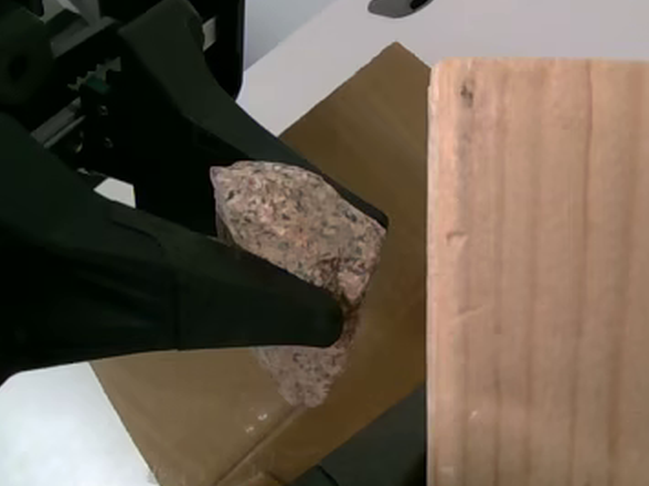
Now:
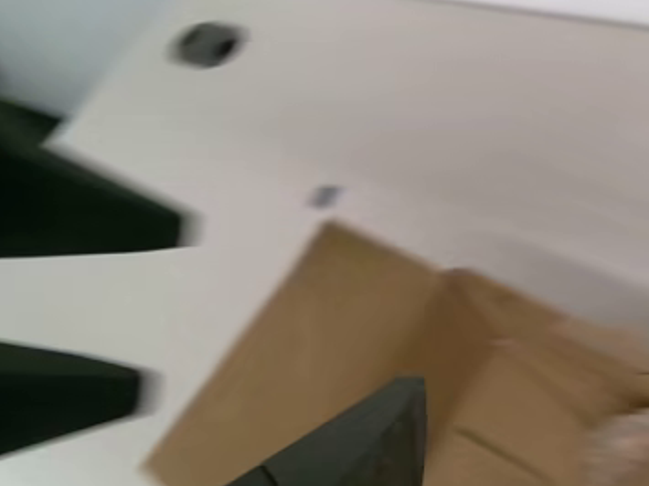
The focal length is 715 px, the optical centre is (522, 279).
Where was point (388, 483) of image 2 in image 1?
on the gripper
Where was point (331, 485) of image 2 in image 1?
on the gripper
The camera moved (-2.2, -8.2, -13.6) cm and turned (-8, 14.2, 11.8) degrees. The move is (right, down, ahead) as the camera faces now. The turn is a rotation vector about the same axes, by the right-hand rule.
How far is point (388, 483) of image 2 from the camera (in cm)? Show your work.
In image 1: it moves with the camera, so can't triangulate
Depth by eye ~ 8.5 cm
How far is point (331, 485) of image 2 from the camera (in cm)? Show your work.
In image 1: it moves with the camera, so can't triangulate
Depth by eye ~ 7.0 cm
